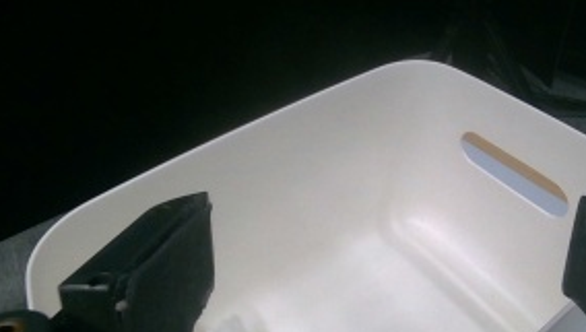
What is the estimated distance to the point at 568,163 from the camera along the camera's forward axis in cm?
22.5

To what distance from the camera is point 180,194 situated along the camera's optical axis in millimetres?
265

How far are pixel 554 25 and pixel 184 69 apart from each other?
3.438 ft

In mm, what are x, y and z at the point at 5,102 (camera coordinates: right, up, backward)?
(-647, 142, -1103)

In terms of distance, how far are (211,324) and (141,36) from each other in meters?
0.970

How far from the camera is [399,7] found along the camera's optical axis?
140.1 centimetres

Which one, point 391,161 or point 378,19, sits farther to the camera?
point 378,19

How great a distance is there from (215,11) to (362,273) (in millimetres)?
994

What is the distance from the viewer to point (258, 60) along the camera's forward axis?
51.86 inches

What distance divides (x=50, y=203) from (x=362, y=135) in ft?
3.974

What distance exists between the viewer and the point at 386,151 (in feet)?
1.093

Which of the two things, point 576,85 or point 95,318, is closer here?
point 95,318

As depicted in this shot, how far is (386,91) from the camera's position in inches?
11.90

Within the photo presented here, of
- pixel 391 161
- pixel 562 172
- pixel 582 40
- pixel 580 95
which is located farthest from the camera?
pixel 580 95

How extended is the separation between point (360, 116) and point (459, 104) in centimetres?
6.5

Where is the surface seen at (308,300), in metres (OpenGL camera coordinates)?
(0.012, -0.103, -0.339)

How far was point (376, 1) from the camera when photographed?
4.461ft

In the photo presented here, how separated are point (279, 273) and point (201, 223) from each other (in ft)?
0.857

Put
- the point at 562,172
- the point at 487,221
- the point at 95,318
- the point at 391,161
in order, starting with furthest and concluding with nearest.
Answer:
the point at 391,161 > the point at 487,221 > the point at 562,172 > the point at 95,318

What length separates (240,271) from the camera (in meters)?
0.321

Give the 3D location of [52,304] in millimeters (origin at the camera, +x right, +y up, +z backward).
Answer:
(-110, -64, -215)

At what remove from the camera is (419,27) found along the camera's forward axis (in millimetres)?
1473

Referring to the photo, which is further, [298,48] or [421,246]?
[298,48]
